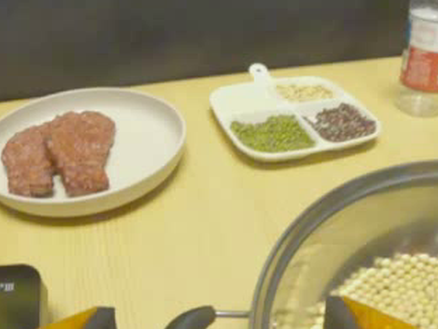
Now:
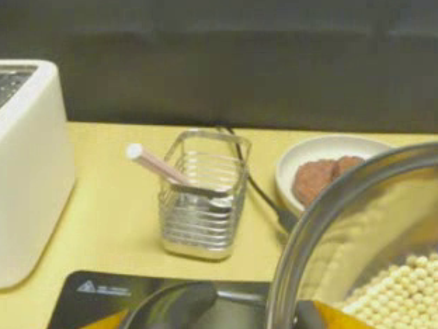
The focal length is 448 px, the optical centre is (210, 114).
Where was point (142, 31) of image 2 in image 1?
out of view
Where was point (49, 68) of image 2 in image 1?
out of view
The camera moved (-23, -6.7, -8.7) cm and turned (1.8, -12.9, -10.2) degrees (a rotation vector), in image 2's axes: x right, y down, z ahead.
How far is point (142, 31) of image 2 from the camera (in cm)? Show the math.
Match in image 1: out of view, so can't triangulate
Estimated depth: about 61.2 cm
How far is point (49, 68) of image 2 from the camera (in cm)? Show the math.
Match in image 1: out of view, so can't triangulate
Estimated depth: about 47.4 cm
